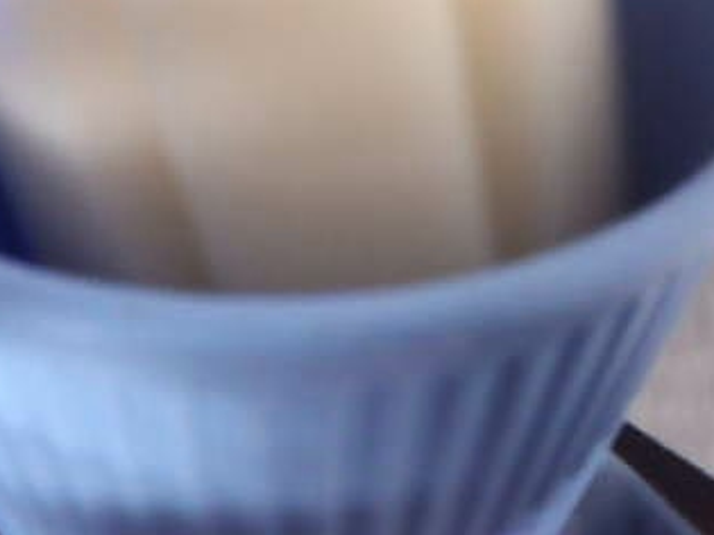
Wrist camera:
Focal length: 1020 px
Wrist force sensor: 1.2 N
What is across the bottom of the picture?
It is a light blue container with a ribbed outside and a smooth rim.
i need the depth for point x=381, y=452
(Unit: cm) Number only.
7
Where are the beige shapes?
Behind or inside the blue ribbed container
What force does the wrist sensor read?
1.2 N
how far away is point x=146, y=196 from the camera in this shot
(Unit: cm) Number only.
10
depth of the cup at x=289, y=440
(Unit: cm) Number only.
7
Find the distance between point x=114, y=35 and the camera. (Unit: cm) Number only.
10
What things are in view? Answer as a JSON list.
["blue ribbed container", "blurry beige object", "dark bar"]
